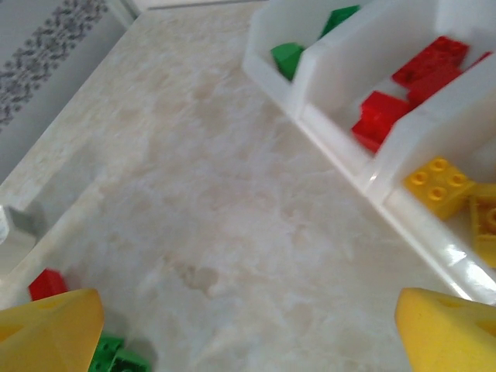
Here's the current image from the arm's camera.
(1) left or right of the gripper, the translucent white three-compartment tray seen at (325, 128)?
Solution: right
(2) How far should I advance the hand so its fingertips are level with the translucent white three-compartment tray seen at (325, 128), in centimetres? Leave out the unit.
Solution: 20.4
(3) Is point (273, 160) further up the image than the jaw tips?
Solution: yes
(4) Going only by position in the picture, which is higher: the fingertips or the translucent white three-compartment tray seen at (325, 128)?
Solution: the translucent white three-compartment tray seen at (325, 128)
